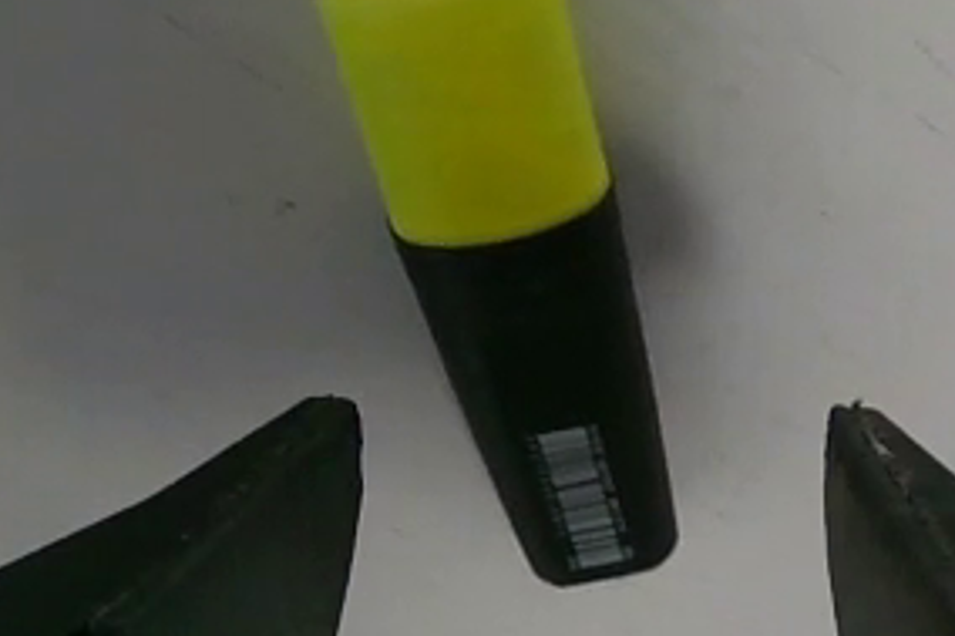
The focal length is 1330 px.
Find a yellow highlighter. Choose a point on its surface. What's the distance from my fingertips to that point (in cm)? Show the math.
Where the fingertips would meet: at (586, 431), depth ≈ 14.9 cm
Yellow highlighter: at (452, 42), depth ≈ 14.3 cm
Forward = object depth − fingertip depth = 14.3 − 14.9 = -0.6 cm
Right of the fingertips ≈ -1.4 cm
Down from the fingertips ≈ -4.3 cm
Distance = √(forward² + right² + down²) = √((-0.6)² + (-1.4)² + (-4.3)²) = 4.6 cm
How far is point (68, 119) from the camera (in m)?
0.157
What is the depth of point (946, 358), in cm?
19.8
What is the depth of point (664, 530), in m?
0.201
